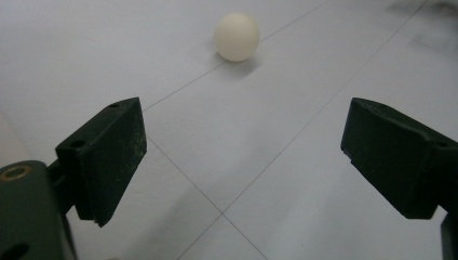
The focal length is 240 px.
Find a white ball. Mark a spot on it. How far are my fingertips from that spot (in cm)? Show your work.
Where the fingertips would meet: pixel (239, 119), depth ≈ 10.8 cm
White ball: pixel (238, 29), depth ≈ 18.7 cm
Forward = object depth − fingertip depth = 18.7 − 10.8 = 7.9 cm
Right of the fingertips ≈ 0.3 cm
Down from the fingertips ≈ -7.5 cm
Straight-line distance = √(forward² + right² + down²) = √(7.9² + 0.3² + (-7.5)²) = 10.9 cm
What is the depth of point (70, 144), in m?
0.06
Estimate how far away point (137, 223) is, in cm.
12.7
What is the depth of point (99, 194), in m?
0.07
